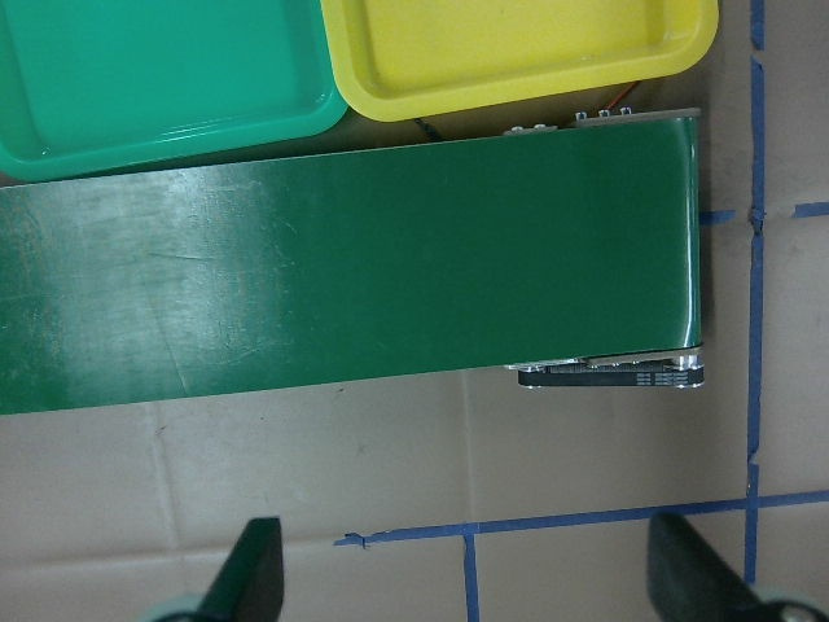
Q: In which lateral direction, left or right, does the teal-green tray at pixel x=113, y=83 sit relative to the gripper? Reply in plain English.
A: Left for the teal-green tray at pixel x=113, y=83.
Q: What distance is the teal-green tray at pixel x=113, y=83 from the camera at? Roughly is fine. Reply in plain English.
A: Estimated at 428 millimeters.
